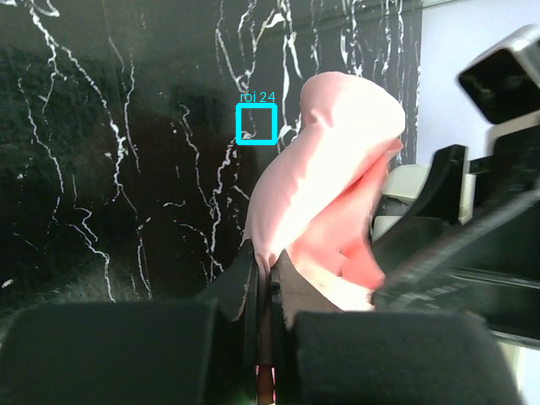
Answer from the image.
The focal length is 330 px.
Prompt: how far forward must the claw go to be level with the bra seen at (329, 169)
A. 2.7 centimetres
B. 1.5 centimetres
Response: B. 1.5 centimetres

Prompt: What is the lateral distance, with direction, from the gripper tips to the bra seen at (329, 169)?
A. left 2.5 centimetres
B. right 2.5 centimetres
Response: B. right 2.5 centimetres

